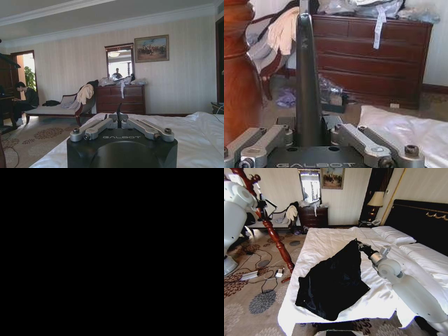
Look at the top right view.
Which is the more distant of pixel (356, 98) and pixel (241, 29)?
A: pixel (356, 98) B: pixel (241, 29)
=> A: pixel (356, 98)
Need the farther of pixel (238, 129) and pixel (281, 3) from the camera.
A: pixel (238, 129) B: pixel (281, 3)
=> B: pixel (281, 3)
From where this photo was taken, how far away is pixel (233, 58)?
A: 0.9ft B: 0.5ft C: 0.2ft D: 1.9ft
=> A: 0.9ft
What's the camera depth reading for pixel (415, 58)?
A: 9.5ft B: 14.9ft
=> A: 9.5ft
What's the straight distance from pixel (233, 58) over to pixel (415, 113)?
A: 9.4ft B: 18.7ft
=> A: 9.4ft
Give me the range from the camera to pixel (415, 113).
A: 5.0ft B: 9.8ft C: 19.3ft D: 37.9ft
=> B: 9.8ft
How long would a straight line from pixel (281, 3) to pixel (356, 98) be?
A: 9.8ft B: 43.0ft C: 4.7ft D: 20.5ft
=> C: 4.7ft
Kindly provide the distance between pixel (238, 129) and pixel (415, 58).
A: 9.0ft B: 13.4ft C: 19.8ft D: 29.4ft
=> A: 9.0ft
